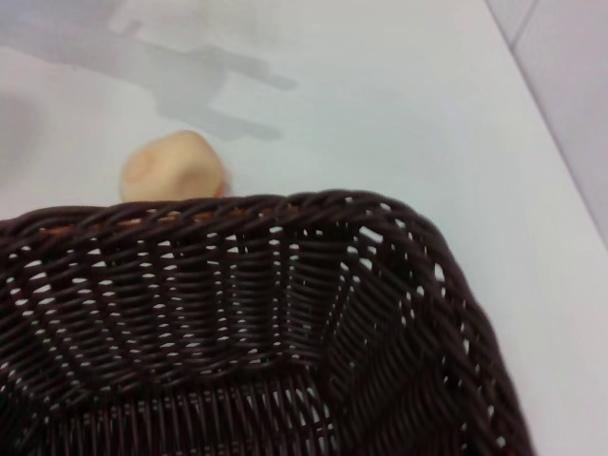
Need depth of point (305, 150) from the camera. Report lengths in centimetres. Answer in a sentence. Point (305, 150) has a depth from the camera of 40.3 centimeters.
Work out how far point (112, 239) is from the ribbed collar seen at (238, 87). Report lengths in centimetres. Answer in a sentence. The camera can't see the ribbed collar from here.
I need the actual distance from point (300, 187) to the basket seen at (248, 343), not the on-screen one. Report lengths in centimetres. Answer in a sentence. Point (300, 187) and the basket seen at (248, 343) are 13.9 centimeters apart.
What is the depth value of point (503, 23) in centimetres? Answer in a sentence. Looking through the camera, point (503, 23) is about 55.6 centimeters away.
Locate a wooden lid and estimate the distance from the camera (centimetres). There isn't a wooden lid in this view.
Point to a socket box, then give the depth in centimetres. I don't see the socket box anywhere in the frame.
